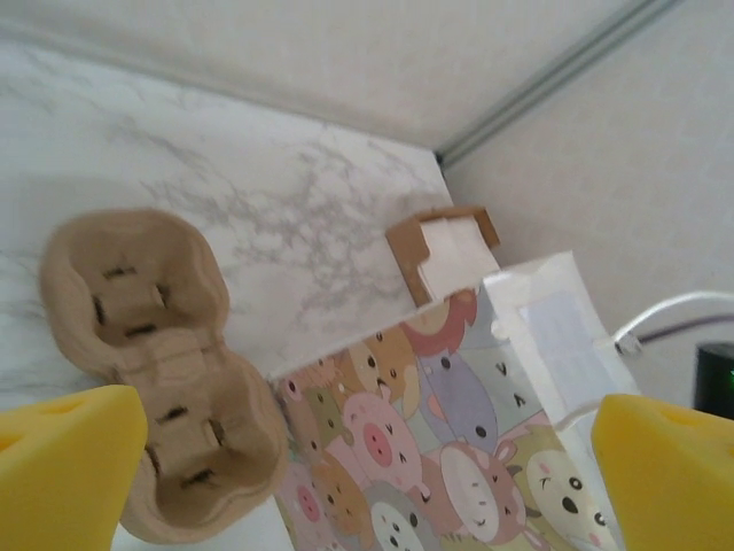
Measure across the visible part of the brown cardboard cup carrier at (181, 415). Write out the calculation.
Actual size ≈ 21.1 cm
Edges: (107, 212), (223, 528)
Size in the image = √((223 − 107)² + (528 − 212)²) = 337 px
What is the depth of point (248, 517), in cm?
35.2
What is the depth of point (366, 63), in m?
0.574
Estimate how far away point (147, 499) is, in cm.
24.4
